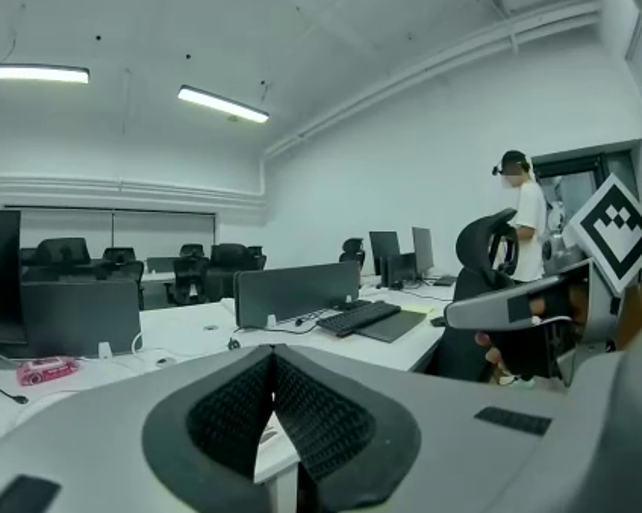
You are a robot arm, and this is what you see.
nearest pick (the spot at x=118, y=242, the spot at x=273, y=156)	spot at x=118, y=242
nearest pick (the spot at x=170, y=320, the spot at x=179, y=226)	spot at x=170, y=320
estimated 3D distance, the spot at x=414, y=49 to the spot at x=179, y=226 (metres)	4.46
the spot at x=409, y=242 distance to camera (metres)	2.63
